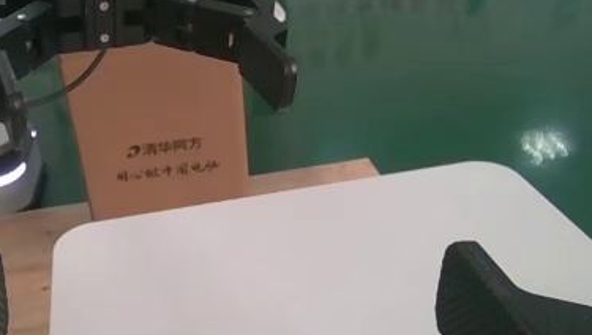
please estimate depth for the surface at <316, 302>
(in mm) Roughly 678 mm.
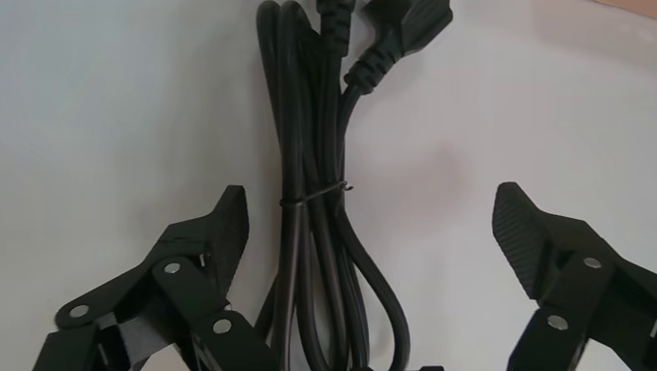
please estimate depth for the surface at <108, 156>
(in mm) Roughly 142 mm.
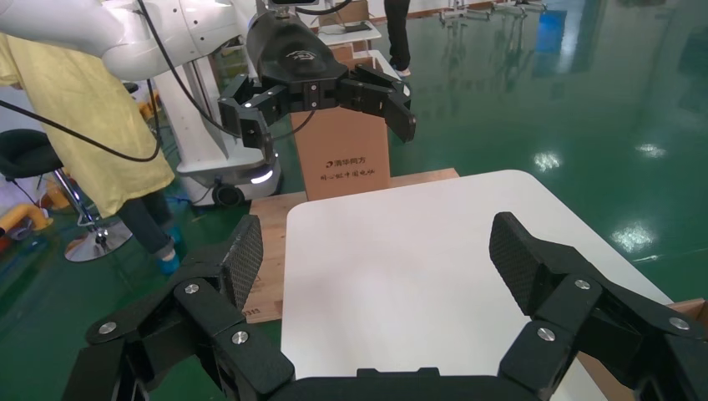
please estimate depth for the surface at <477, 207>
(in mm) Roughly 761 mm.
